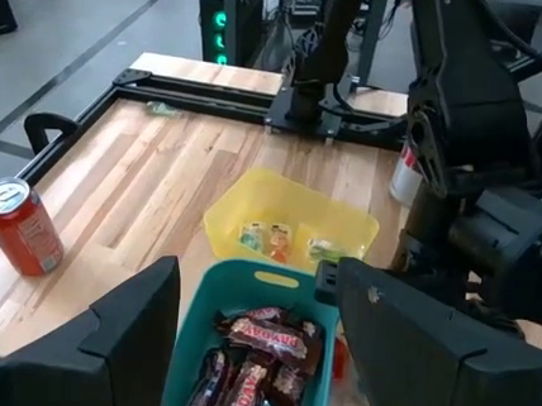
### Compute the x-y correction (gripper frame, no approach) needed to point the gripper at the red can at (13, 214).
Left 241 millimetres / down 103 millimetres

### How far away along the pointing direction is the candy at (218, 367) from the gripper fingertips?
232 millimetres

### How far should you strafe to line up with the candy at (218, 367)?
Left 18 millimetres

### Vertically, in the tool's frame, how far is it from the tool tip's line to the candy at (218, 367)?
Down 233 millimetres

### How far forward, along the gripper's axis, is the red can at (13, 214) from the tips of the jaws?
316 millimetres

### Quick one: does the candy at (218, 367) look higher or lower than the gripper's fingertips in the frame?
Lower

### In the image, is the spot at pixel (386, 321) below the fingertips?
Yes

